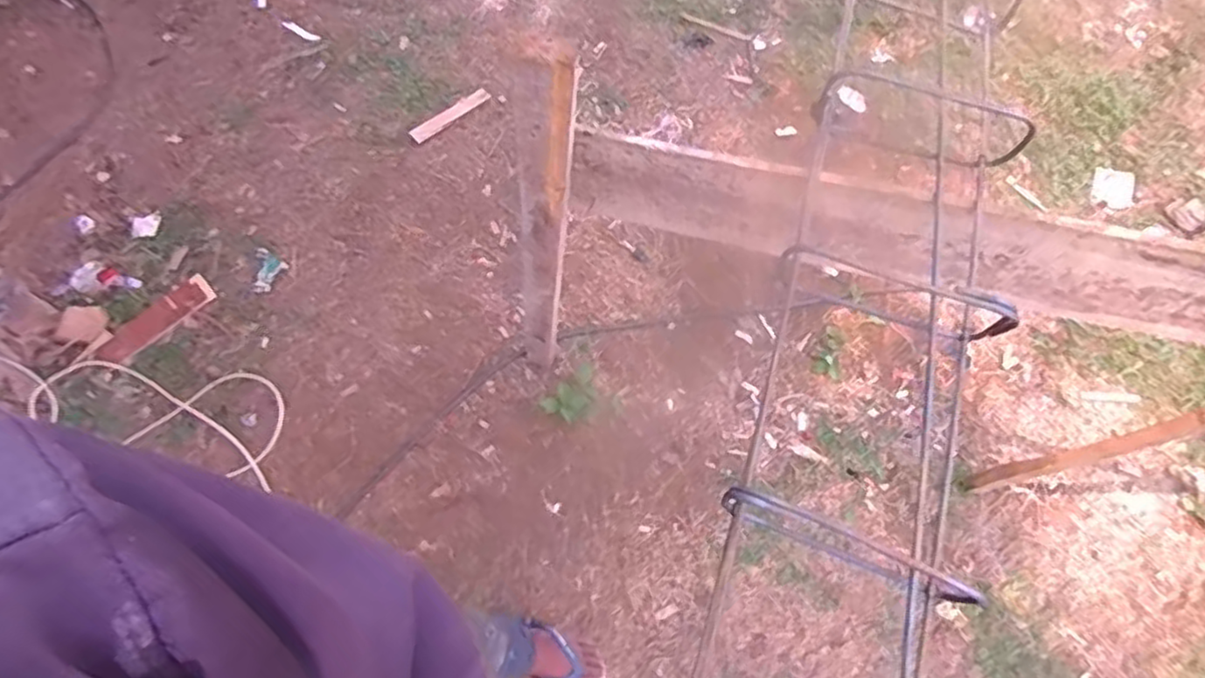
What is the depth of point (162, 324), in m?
1.578
